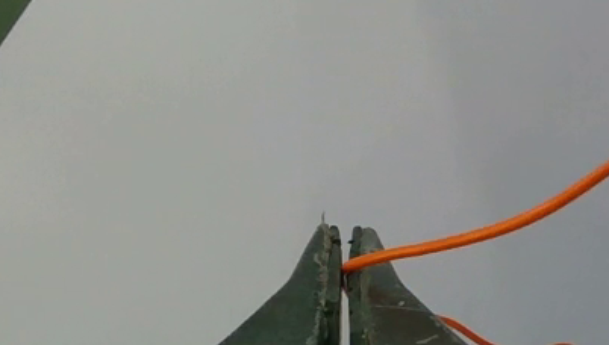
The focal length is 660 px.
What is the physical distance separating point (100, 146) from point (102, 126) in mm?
20

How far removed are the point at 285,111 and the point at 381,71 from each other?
0.370ft

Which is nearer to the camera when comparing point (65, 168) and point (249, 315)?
point (249, 315)

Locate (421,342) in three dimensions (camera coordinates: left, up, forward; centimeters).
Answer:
(-1.6, -2.4, 9.0)

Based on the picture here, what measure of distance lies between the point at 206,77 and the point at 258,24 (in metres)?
0.08

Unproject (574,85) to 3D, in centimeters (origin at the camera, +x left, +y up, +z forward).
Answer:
(-30.6, 9.9, 71.8)

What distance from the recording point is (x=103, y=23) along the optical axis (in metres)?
0.69

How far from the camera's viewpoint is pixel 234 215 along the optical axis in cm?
66.8

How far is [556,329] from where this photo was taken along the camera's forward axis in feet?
2.22

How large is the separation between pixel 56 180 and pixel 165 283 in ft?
0.48

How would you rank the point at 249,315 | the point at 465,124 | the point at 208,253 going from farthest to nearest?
the point at 465,124, the point at 208,253, the point at 249,315

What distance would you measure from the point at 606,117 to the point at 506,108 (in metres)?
0.12

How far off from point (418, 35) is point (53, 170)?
1.327 feet

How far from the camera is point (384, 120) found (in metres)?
0.70

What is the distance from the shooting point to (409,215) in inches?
26.86

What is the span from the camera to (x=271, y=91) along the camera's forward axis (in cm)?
69.1

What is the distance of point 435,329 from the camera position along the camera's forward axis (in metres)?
0.09

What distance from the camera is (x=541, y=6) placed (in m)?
0.73

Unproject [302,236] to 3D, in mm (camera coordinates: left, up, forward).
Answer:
(1, -65, 669)

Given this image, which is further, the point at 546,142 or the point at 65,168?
the point at 546,142

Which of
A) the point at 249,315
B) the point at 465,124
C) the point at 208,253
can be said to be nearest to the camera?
the point at 249,315

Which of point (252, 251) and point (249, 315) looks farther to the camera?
point (252, 251)

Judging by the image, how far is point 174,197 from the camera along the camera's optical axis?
66.6 centimetres
